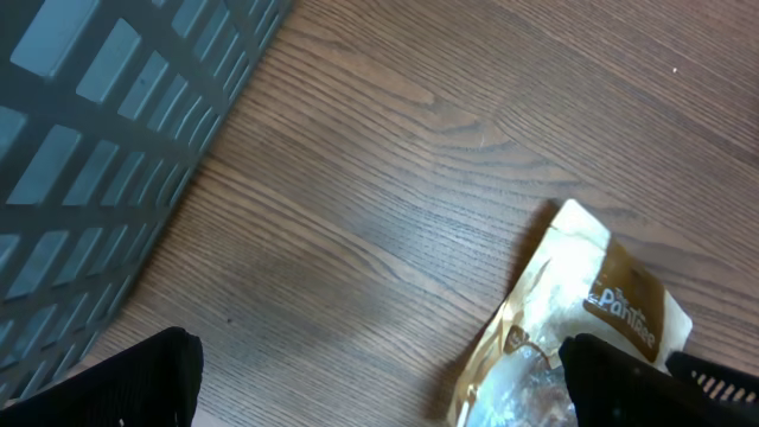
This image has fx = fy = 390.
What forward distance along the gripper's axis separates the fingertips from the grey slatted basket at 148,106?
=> around 9.3 centimeters
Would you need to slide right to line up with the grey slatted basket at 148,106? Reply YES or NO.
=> NO
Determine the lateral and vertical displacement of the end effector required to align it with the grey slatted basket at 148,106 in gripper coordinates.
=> left by 9.7 centimeters, up by 4.3 centimeters
